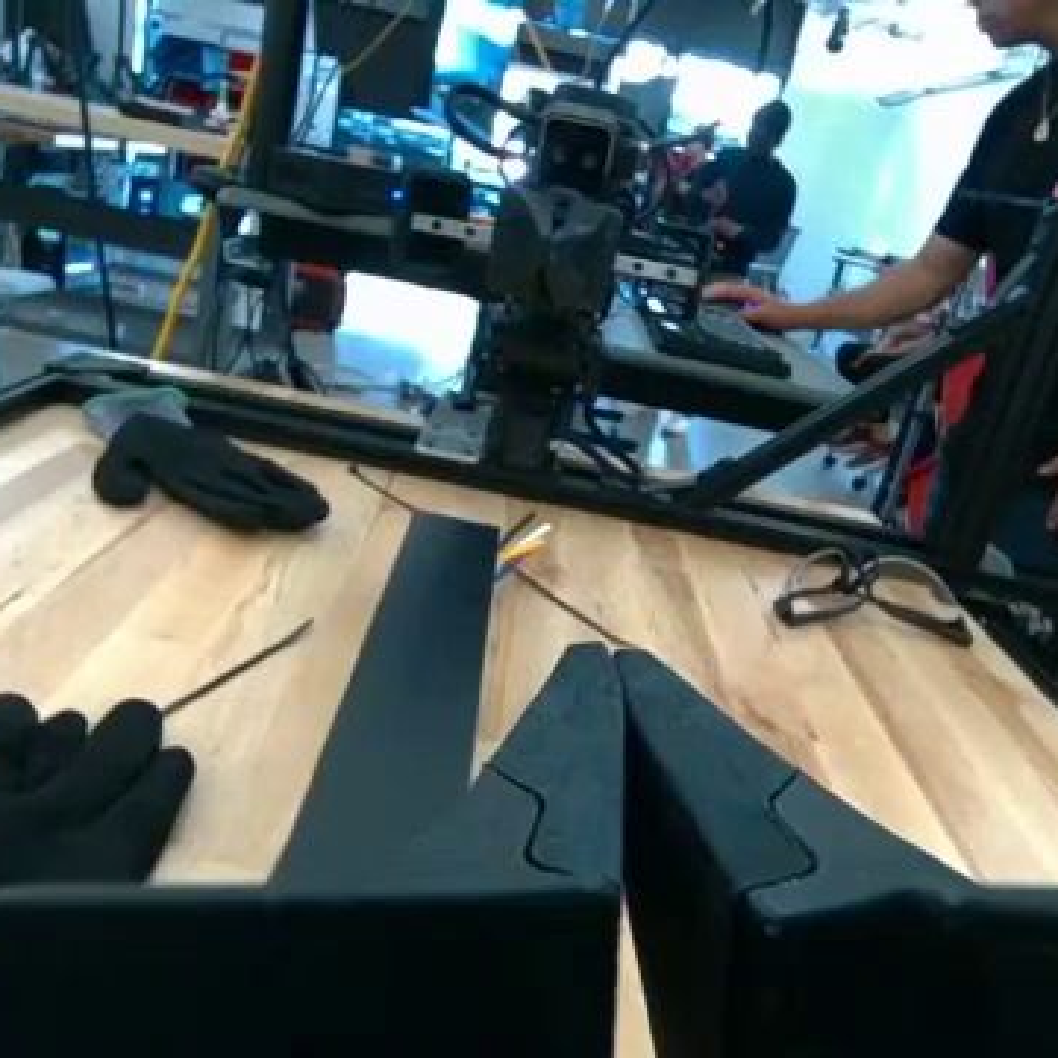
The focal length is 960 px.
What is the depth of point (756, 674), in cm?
54.4
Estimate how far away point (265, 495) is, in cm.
60.7
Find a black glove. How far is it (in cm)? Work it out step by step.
Location: (236, 486)
Edges: (104, 454), (320, 497)
Span in pixels = √((320 - 104)² + (497 - 454)²) = 220 px
True span ≈ 14.1 cm
Depth = focal length · true span / span in pixels = 960 · 14.1 / 220 = 61.5 cm
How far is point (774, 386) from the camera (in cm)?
108.8
